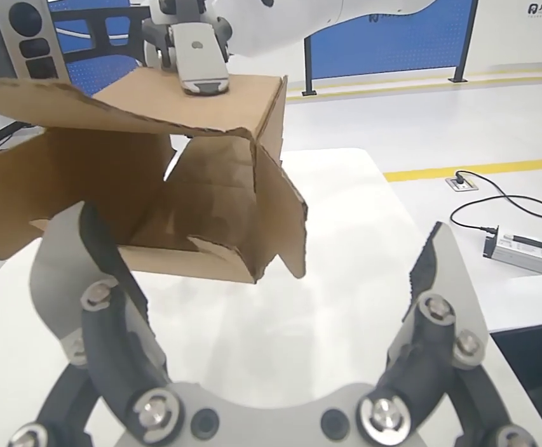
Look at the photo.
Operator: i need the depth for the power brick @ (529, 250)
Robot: 105 cm
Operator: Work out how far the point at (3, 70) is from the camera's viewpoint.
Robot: 17 cm
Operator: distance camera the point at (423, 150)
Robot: 186 cm
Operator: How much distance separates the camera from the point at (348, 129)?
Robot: 223 cm
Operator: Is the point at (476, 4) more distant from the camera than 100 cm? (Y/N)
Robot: Y
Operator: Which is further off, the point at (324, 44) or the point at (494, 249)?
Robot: the point at (324, 44)
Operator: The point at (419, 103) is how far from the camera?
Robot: 250 cm
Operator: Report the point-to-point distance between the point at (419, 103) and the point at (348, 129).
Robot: 81 cm
